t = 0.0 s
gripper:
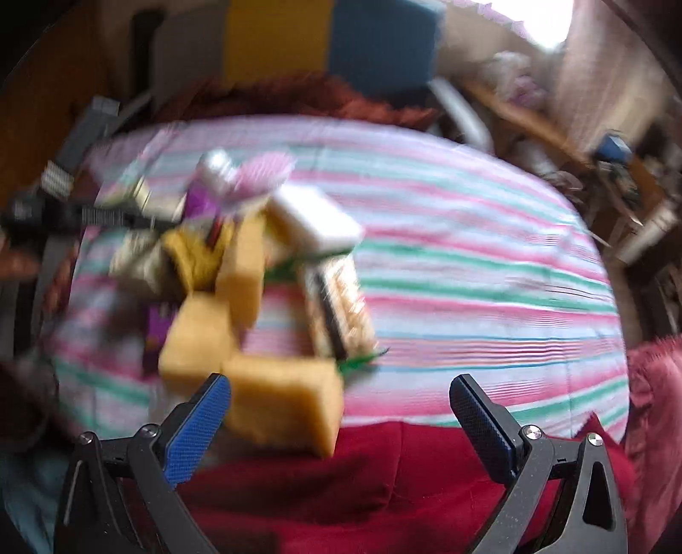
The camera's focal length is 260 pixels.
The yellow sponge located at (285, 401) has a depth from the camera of 143mm.
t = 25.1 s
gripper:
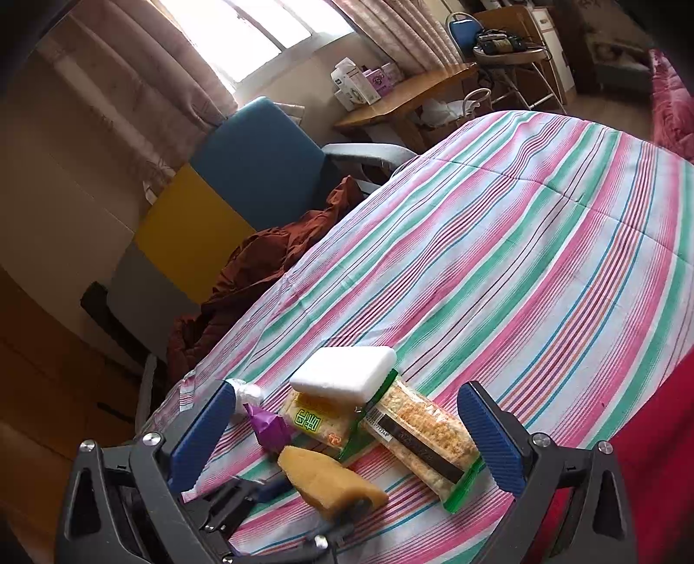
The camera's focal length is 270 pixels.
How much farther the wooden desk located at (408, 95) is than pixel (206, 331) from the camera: 141mm.
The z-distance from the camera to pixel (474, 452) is 141mm.
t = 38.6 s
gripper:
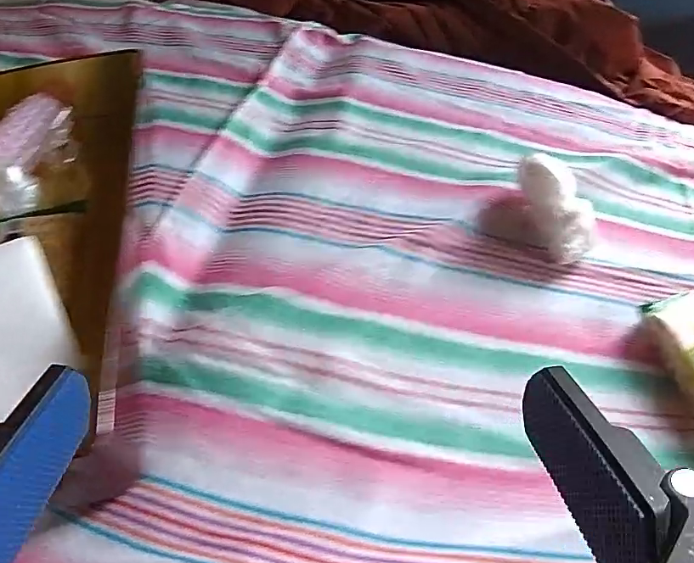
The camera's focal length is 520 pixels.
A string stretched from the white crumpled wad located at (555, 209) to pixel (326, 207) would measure 137mm.
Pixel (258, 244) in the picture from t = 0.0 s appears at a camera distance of 182mm.
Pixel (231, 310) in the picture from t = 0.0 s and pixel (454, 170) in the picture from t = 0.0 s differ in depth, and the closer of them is pixel (231, 310) in the picture from t = 0.0 s.
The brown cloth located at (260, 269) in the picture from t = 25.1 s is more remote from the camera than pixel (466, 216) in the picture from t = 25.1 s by 279mm.
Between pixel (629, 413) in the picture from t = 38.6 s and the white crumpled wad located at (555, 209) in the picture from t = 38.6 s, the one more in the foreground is pixel (629, 413) in the picture from t = 38.6 s.
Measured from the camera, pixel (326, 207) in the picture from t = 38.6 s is 305mm away.
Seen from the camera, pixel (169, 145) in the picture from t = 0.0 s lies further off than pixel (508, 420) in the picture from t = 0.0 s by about 280mm.
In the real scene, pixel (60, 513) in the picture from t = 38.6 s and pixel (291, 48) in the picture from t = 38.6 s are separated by 391mm, point to point.
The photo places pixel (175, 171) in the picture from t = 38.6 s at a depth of 313mm.
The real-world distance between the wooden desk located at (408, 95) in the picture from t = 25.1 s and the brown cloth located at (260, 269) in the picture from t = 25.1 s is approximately 801mm.
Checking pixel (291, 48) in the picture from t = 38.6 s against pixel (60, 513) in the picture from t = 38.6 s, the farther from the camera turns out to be pixel (291, 48) in the picture from t = 38.6 s.
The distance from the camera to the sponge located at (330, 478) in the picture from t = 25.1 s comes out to 151mm.
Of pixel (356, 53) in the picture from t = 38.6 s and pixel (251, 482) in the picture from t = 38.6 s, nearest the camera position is pixel (251, 482) in the picture from t = 38.6 s.
